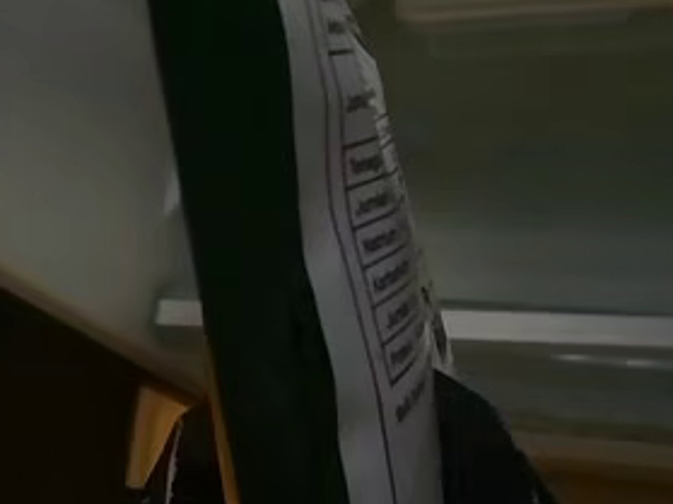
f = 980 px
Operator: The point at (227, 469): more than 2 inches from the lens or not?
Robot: Yes
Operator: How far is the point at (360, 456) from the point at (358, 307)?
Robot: About 1.0 centimeters apart.
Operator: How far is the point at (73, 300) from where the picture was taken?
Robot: I'd estimate 36.7 centimeters.
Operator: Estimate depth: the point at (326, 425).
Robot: 6.5 centimeters, roughly.
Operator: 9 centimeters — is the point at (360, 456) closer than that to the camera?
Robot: Yes
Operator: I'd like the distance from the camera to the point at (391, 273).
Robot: I'd estimate 7.5 centimeters.
